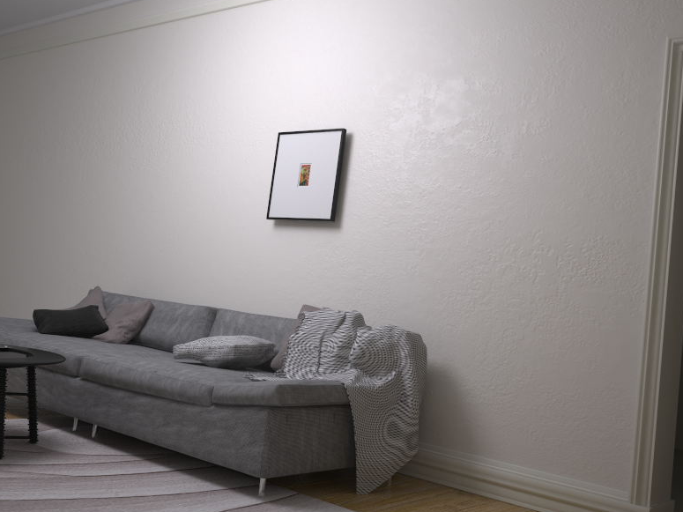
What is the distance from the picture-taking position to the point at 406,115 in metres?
4.52

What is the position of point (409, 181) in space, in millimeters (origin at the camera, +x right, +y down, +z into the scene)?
(389, -429, 4439)

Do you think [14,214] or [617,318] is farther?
[14,214]

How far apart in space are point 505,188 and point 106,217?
12.1ft

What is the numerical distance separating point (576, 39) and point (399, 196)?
1305 millimetres

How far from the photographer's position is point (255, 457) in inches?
131

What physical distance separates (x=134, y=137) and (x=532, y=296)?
12.5 feet

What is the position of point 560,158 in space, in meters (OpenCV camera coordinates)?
(1.10, -0.49, 3.82)

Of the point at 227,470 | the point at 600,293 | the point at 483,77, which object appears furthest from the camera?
the point at 483,77

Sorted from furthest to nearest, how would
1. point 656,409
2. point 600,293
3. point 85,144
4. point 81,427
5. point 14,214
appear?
point 14,214, point 85,144, point 81,427, point 600,293, point 656,409

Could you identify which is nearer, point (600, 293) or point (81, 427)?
point (600, 293)

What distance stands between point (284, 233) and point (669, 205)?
8.13ft

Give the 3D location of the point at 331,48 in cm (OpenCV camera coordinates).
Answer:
(-6, -133, 500)

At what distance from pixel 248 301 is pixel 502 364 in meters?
1.95

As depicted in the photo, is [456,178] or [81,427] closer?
[456,178]

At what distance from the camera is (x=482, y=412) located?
12.9 ft

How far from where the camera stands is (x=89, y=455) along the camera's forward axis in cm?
385

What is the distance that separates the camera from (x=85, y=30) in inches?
280

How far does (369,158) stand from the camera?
466 cm

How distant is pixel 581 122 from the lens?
377cm

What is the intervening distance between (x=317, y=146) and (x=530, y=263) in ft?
5.46

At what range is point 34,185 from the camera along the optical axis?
732 cm

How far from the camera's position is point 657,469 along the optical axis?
3.38m
